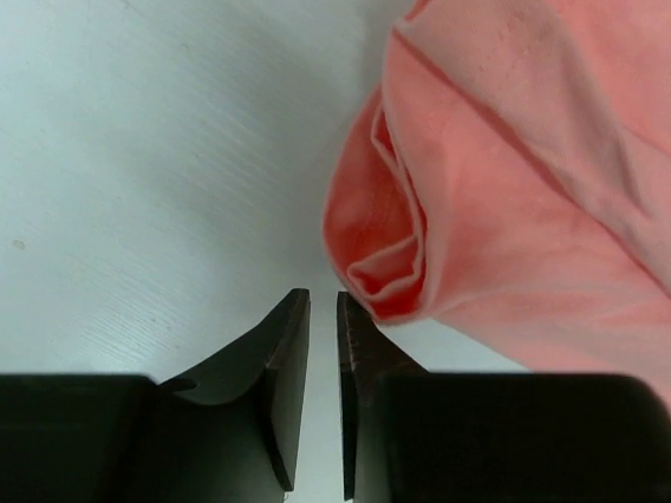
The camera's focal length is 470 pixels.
### How much distance separates the camera from the bunched hem seen at (x=383, y=257) in cm? A rough figure will do. Return JSON.
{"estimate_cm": 14}

### How much distance separates the camera from pixel (x=646, y=13) in cm? A rough figure will do. Return JSON.
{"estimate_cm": 10}

### How much distance separates the camera from pixel (x=461, y=468) in cm? A rough figure will do. Return JSON.
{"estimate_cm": 3}

### How much distance separates the camera from pixel (x=245, y=326) in cm? A rough figure will do. Return JSON.
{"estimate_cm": 20}

### How much distance separates the camera from pixel (x=431, y=282) in cm? A rough figure will do. Return JSON.
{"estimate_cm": 14}

### How much distance separates the camera from pixel (x=614, y=100) in cm? A rough figure will do. Return JSON.
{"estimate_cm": 11}

